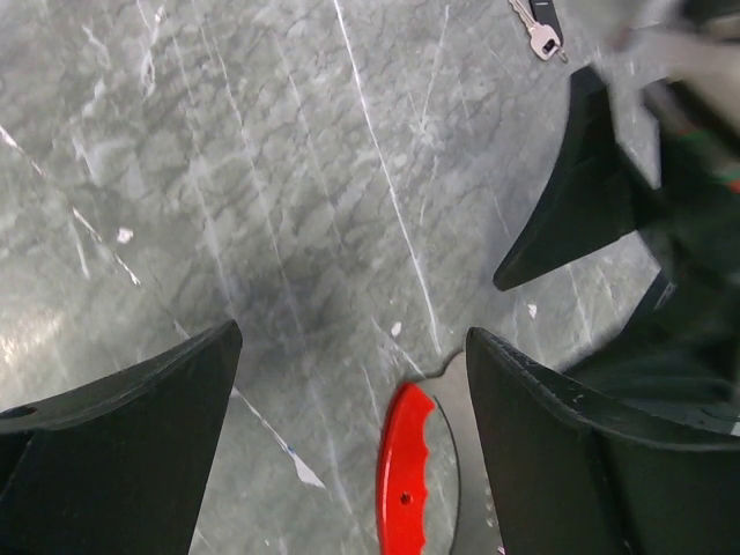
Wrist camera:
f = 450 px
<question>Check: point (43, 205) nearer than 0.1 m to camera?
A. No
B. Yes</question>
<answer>A</answer>
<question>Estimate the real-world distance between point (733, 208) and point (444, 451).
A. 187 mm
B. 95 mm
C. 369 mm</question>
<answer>A</answer>
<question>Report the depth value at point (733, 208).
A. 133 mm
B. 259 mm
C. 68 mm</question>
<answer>A</answer>
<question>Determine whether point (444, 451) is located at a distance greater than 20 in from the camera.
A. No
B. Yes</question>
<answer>A</answer>
